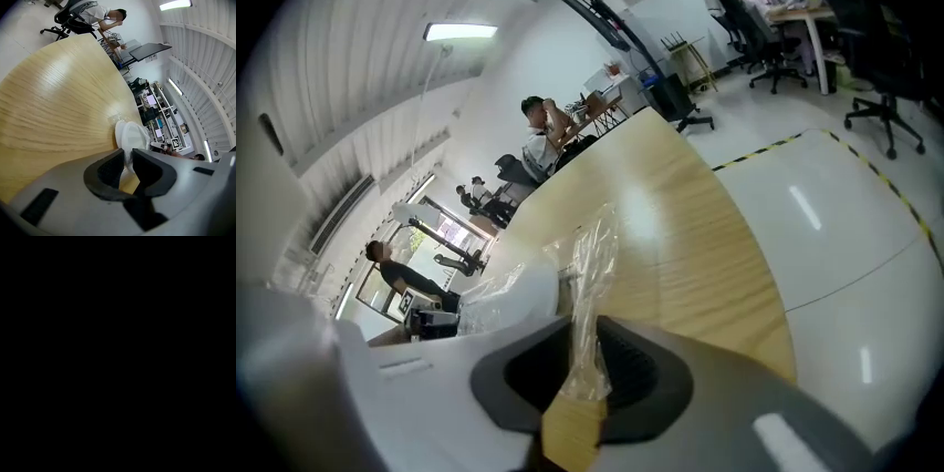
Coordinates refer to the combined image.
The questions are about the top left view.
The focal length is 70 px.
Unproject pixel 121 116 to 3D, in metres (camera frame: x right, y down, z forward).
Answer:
(0.009, -0.005, 0.219)

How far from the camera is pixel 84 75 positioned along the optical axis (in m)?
0.121

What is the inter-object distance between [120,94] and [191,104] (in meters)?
3.949

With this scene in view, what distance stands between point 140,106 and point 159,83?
267.8cm

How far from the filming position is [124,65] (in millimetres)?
1512

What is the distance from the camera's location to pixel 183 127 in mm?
2163

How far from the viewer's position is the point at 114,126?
0.166 m

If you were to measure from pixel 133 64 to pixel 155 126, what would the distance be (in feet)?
9.888

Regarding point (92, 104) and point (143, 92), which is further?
point (143, 92)

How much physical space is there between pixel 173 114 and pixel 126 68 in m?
2.935

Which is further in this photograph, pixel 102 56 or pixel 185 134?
pixel 185 134

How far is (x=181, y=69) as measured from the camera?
1.879 m

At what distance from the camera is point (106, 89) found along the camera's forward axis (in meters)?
0.188

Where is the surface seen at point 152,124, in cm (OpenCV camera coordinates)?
(154.6, 30.6, 285.6)

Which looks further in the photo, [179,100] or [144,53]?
[179,100]

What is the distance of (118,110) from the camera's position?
21.8 cm

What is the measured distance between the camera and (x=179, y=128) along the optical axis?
2266 mm
